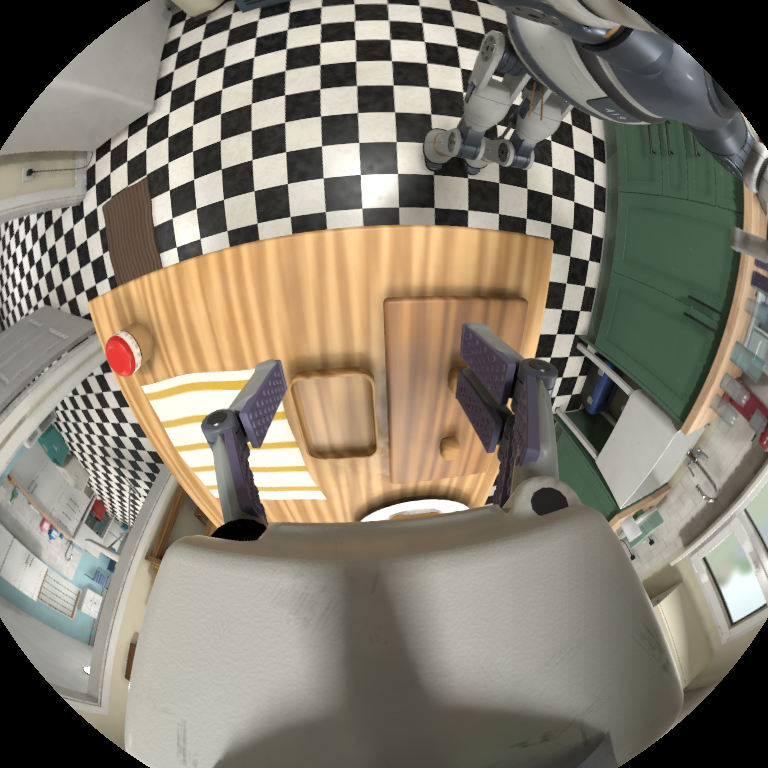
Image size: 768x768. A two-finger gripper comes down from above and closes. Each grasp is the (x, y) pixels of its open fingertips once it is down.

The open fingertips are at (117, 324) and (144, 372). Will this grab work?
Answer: Yes

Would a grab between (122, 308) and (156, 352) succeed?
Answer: No

